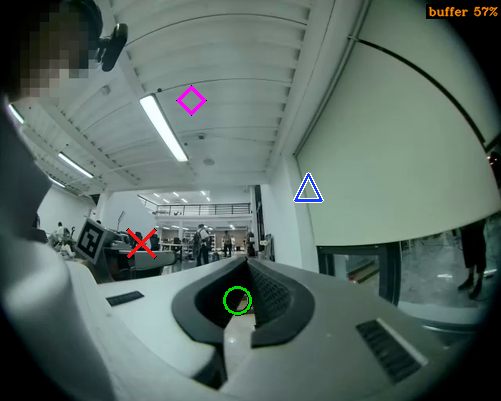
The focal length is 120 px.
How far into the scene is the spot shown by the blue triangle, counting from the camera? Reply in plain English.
In this image, the depth of the spot shown by the blue triangle is roughly 4.7 feet.
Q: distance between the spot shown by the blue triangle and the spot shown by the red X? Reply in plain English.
Straight-line distance, the spot shown by the blue triangle to the spot shown by the red X: 18.9 feet.
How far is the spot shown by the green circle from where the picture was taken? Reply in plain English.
Looking through the camera, the spot shown by the green circle is about 0.2 feet away.
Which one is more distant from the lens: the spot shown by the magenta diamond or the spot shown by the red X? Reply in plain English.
Ranking the spot shown by the magenta diamond and the spot shown by the red X by depth, the farther comes out as the spot shown by the red X.
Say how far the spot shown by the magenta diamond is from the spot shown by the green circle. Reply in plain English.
The distance of the spot shown by the magenta diamond from the spot shown by the green circle is about 5.5 feet.
